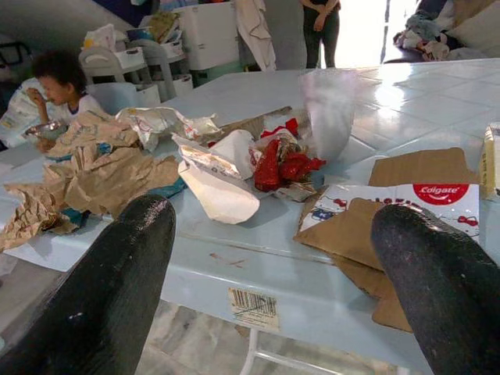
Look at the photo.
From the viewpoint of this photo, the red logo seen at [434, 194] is 23 centimeters away.
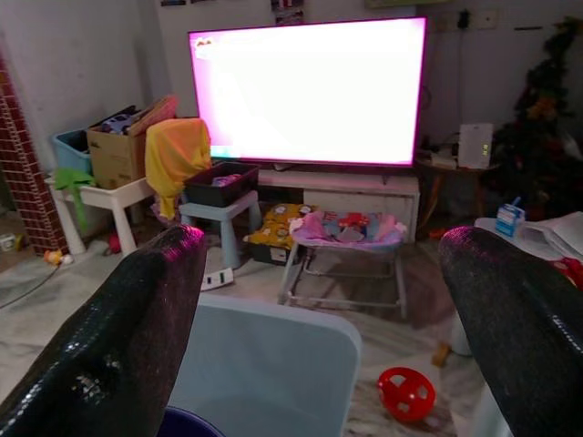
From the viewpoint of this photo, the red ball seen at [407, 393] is 98 centimeters away.
